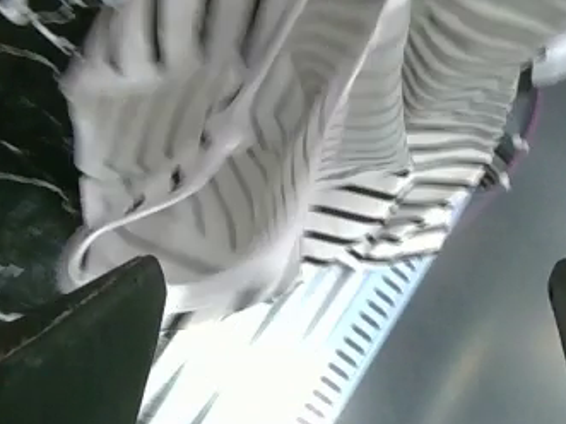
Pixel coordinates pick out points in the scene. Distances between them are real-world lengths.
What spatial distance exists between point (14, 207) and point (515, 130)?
407 millimetres

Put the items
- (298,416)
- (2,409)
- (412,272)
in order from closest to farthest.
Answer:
(2,409) → (298,416) → (412,272)

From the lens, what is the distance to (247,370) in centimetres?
47.7

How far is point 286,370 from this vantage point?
1.588ft

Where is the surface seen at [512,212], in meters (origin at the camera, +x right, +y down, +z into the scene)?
(0.200, 0.001, 0.564)

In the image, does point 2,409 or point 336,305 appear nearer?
point 2,409

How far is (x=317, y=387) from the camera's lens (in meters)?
0.488

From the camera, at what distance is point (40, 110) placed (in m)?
0.466

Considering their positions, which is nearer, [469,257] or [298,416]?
[298,416]

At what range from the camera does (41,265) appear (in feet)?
1.478

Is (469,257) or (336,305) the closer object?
(336,305)

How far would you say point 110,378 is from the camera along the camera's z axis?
0.398ft

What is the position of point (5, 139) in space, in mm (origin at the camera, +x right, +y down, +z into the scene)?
(-178, -48, 457)

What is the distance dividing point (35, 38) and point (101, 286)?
39.4cm

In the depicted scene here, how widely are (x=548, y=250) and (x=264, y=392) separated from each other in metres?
0.279

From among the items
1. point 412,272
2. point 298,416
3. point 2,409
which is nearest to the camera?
point 2,409

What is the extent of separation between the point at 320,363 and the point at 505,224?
204 millimetres

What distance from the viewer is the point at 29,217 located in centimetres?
45.3

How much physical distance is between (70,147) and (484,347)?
0.349m

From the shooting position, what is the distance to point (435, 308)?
1.728 feet

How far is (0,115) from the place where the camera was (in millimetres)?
459

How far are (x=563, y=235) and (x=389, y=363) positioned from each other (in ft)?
0.680

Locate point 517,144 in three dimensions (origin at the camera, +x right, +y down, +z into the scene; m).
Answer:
(0.210, -0.060, 0.575)
